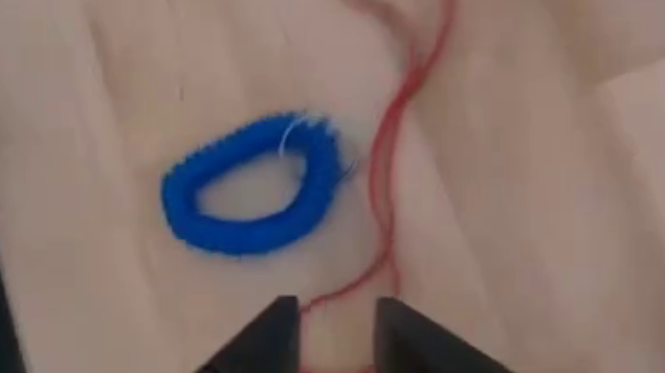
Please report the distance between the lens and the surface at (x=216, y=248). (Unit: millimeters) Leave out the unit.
171
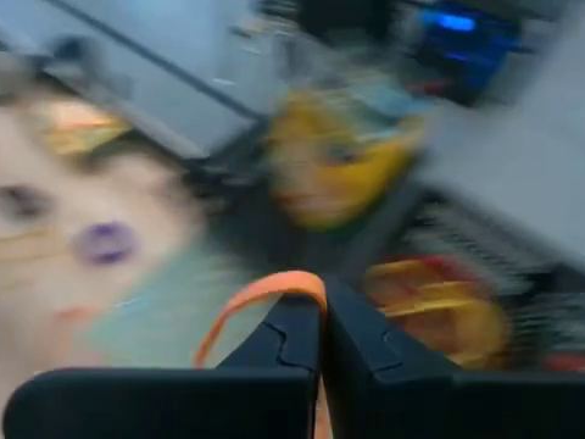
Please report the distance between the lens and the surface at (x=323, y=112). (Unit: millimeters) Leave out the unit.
230
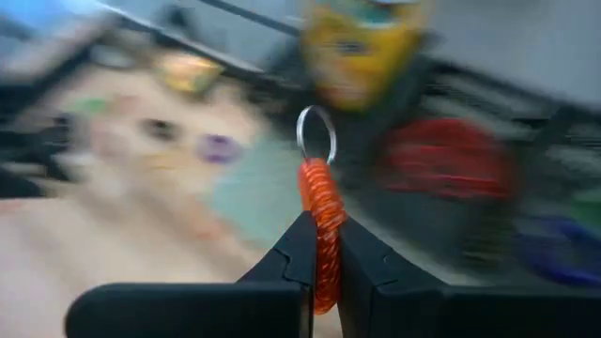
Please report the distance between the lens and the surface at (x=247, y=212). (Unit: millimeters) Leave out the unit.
261
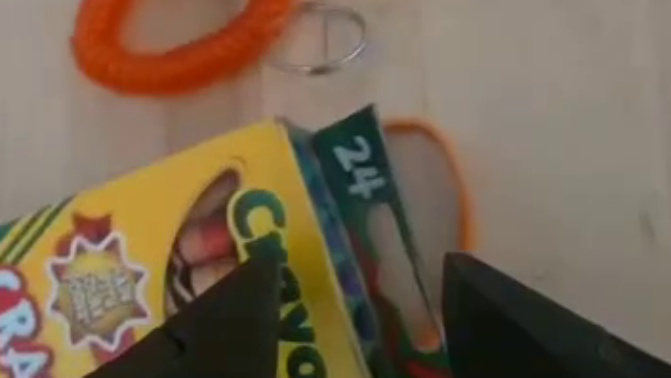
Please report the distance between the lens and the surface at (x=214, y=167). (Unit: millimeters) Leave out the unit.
112
